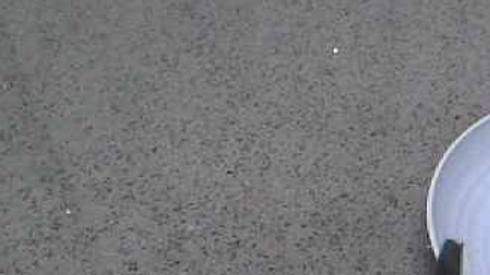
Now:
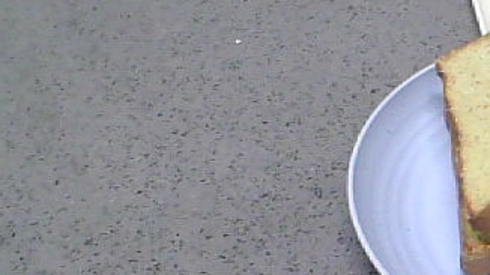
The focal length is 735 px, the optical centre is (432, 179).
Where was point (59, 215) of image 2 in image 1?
[153, 180]
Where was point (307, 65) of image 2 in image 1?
[397, 83]
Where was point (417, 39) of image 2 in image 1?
out of view
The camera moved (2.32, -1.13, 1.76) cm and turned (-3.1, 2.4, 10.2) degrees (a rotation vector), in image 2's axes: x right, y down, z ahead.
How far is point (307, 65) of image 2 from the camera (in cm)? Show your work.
In image 1: (397, 83)
Lens distortion: small
With the camera's turn undone = (397, 83) rotated by (3.1, -2.4, -10.2) degrees = (346, 53)
Parallax in x = 346 - 307 = 39 px
Pixels from centre = 346 - 432 = -86 px
Depth = (focal length * move right - pixels from centre * move ahead) / parallax = (735 * 2.32 - (-86) * 1.76) / 39 = (1705.2 - (-151.36)) / 39 = 1856.56 / 39 = 47.6 cm
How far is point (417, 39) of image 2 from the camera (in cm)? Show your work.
In image 1: out of view, so can't triangulate
Depth by eye ~ 49.2 cm
